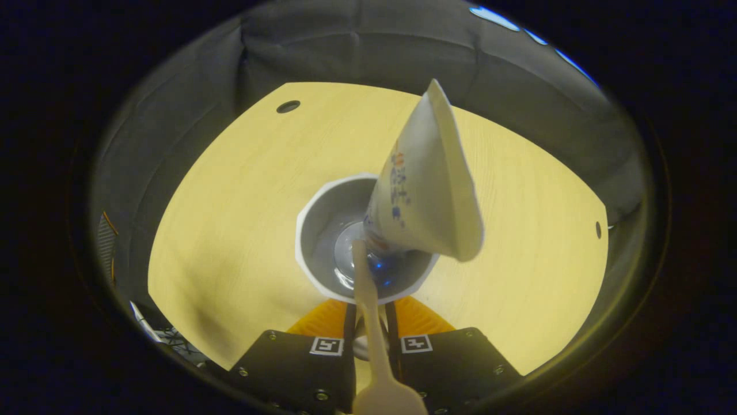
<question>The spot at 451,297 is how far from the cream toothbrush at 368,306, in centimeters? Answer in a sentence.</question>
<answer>The distance separating the cream toothbrush at 368,306 and the spot at 451,297 is roughly 14 centimeters.</answer>
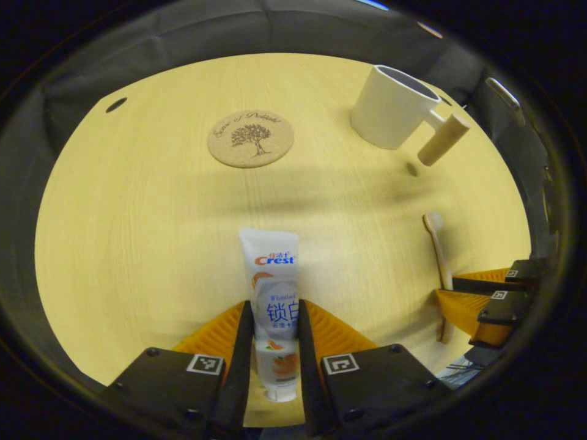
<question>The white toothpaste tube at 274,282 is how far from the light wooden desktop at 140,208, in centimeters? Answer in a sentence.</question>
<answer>The distance separating the light wooden desktop at 140,208 and the white toothpaste tube at 274,282 is roughly 15 centimeters.</answer>
